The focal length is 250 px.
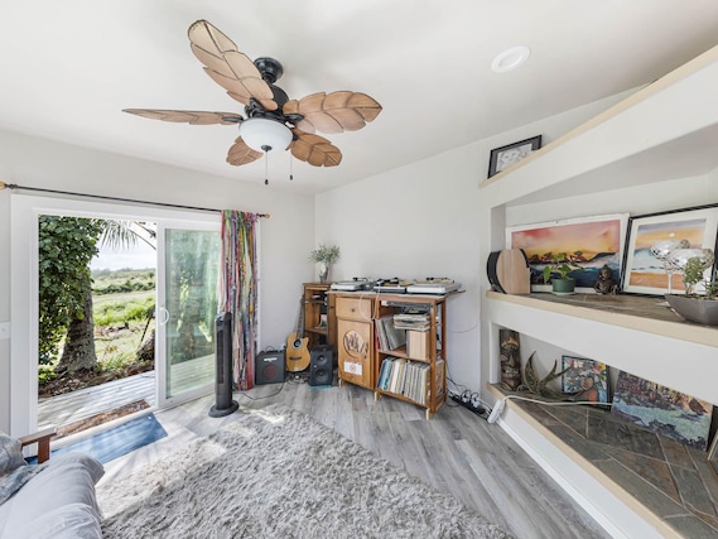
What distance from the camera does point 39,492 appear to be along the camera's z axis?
0.99 metres

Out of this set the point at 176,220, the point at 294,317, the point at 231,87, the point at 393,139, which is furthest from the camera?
the point at 294,317

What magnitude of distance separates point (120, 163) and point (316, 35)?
216 cm

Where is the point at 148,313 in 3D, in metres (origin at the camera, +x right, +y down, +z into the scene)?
(-2.93, 0.61, 3.49)

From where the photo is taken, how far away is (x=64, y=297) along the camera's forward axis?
108 inches

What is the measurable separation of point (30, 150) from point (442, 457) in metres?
3.63

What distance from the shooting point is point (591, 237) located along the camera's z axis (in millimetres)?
1703

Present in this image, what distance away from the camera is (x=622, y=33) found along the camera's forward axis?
1.14 metres

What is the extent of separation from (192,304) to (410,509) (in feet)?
8.60

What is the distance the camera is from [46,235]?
259 centimetres

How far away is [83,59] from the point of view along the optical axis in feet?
3.93

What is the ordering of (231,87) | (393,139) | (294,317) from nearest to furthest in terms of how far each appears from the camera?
1. (231,87)
2. (393,139)
3. (294,317)

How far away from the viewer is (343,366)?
2.62 meters

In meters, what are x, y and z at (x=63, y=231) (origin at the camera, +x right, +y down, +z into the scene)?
(-3.16, -0.41, 2.67)

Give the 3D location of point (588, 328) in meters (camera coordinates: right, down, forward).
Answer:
(1.17, 0.30, 1.31)

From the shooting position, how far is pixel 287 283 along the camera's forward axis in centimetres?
335

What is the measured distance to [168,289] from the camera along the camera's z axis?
252cm

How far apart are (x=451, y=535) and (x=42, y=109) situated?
130 inches

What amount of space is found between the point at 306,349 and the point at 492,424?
2034 millimetres

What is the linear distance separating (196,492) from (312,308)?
204cm

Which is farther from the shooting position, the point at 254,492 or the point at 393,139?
the point at 393,139

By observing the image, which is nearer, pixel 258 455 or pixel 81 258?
pixel 258 455

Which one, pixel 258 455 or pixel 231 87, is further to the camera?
pixel 258 455
